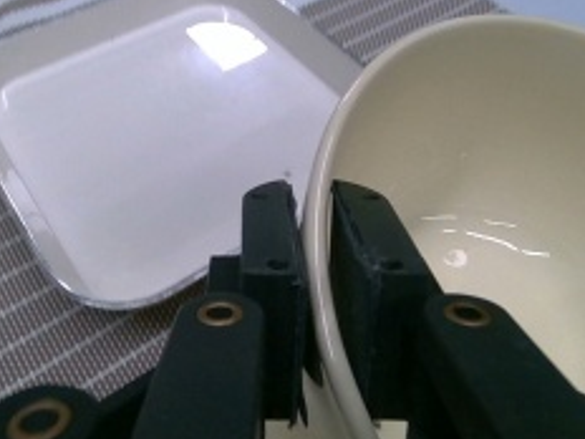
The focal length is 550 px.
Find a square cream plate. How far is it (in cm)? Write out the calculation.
Pixel: (150, 104)
Edge pixels: (14, 207), (323, 36)
Size in pixels = √((323 − 14)² + (207 − 36)²) = 353 px
Actual size ≈ 15.0 cm
Depth = focal length × actual size / size in pixels = 550 × 15.0 / 353 = 23.4 cm
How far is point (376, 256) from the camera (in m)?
0.08
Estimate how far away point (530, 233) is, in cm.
16.8
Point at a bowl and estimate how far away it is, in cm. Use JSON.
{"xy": [581, 180], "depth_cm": 16.0}
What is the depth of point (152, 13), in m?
0.27
